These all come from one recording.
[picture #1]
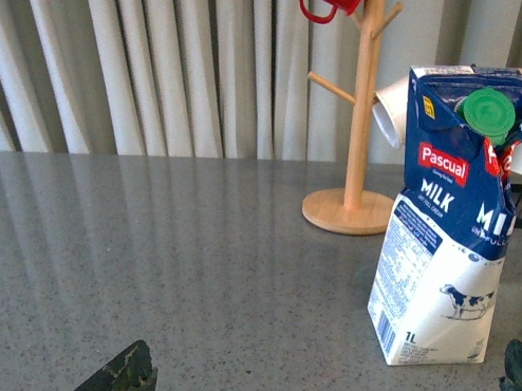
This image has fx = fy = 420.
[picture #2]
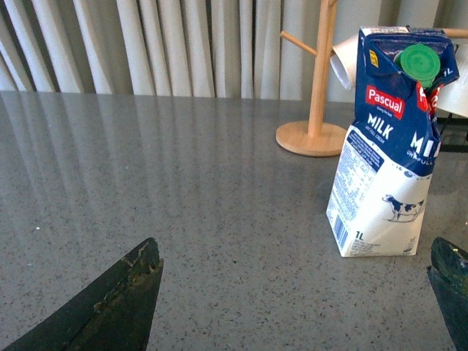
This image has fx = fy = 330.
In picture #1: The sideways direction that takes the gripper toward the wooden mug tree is right.
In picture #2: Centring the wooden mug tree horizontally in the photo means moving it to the left.
